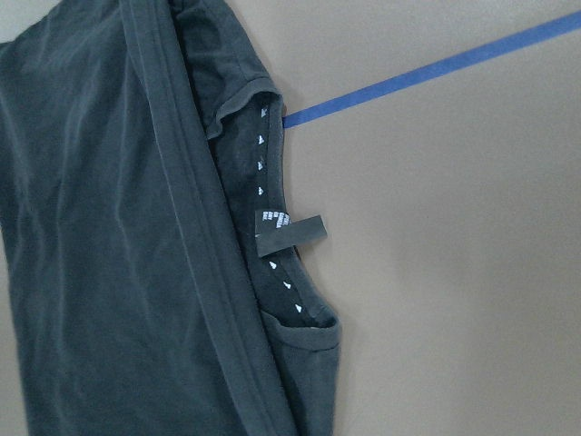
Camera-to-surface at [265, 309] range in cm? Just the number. 32.6
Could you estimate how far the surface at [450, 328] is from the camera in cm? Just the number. 26.8
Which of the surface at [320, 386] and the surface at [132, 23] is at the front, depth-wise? surface at [320, 386]
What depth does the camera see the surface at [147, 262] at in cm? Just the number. 38.1
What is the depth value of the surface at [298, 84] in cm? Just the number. 31.6
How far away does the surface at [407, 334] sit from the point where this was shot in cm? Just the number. 28.0
